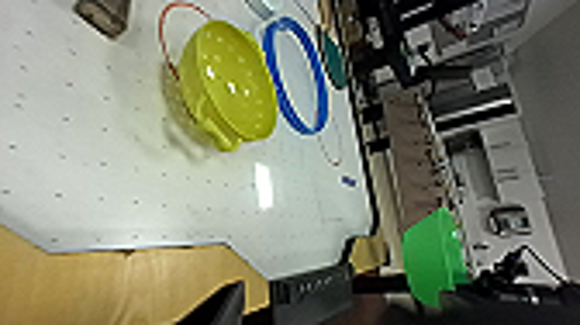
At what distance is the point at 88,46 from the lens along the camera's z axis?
23.5 centimetres

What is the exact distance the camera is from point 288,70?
54.9 centimetres

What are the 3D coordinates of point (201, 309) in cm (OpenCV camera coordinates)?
(-2.5, 4.2, 8.9)

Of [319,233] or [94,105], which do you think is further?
[319,233]

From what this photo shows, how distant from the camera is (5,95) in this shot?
0.598 ft

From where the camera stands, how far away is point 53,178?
19.3 cm

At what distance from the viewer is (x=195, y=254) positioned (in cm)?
24.4

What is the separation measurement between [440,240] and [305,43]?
434 mm

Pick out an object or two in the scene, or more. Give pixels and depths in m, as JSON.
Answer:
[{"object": "wide green bowl", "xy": [433, 257], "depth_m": 0.548}, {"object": "small yellow bowl", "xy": [229, 81], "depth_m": 0.352}]

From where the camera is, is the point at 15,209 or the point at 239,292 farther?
the point at 15,209

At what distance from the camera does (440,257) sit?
21.29 inches

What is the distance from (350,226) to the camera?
60.9 centimetres

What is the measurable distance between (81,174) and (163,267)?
3.28 inches

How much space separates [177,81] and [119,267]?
0.18 metres

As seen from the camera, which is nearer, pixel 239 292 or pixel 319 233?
pixel 239 292

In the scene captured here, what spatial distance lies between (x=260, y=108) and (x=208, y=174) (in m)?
0.10

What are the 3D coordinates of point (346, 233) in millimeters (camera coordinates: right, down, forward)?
(107, 133, 587)

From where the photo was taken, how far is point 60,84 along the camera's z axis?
21.1 centimetres
